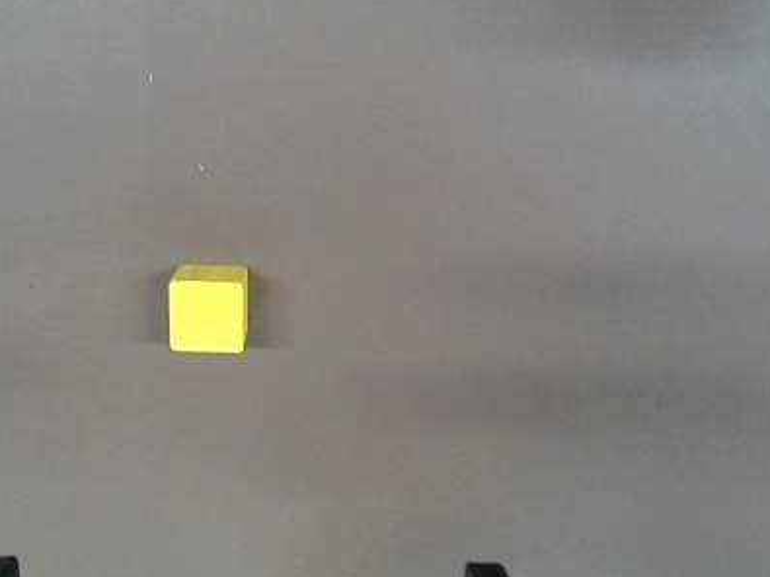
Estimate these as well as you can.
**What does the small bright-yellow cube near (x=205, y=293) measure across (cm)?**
I'd say 5.0cm.

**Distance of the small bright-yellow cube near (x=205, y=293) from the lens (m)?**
The depth is 0.492m.

